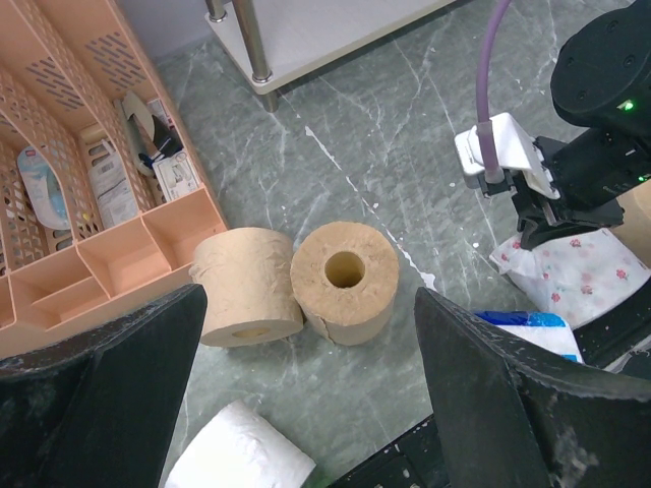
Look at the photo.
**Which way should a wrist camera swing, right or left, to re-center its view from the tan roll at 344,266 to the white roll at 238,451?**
Left.

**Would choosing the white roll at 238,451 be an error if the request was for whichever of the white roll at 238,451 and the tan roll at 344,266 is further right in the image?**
Yes.

